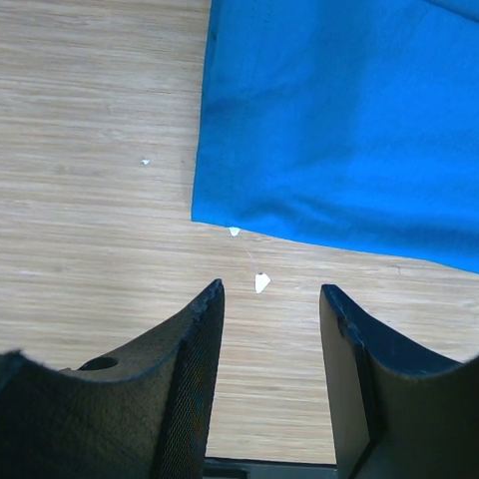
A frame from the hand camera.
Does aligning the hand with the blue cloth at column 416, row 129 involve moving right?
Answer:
Yes
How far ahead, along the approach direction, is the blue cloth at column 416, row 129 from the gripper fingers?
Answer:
7.9 centimetres
